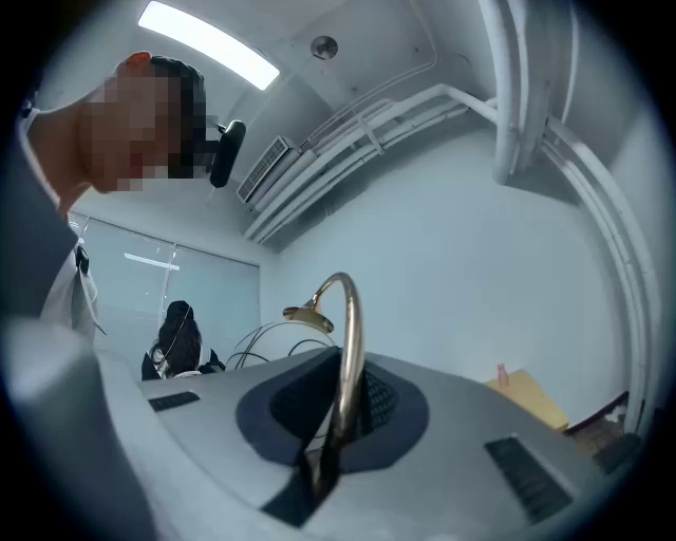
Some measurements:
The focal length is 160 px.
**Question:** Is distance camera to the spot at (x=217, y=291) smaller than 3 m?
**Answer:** yes

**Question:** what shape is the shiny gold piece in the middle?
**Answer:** curved like a hook

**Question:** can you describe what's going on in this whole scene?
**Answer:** it's a fisheye view of a pale room, with a grey surface and a shiny gold curved piece up front. a person with a blurred face leans in on the left, and someone with long dark hair is further back. pipes run along the walls and ceiling, and a bright light is on overhead.

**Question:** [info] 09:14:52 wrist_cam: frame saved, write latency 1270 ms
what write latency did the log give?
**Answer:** 1270 ms

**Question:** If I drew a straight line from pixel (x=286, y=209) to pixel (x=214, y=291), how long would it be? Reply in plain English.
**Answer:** The 3D distance between pixel (x=286, y=209) and pixel (x=214, y=291) comes to 1.32 m.

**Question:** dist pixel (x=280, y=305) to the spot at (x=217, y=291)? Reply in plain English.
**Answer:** A string stretched from pixel (x=280, y=305) to the spot at (x=217, y=291) would measure 0.83 m.

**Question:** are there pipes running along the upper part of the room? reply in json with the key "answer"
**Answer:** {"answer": "yes"}

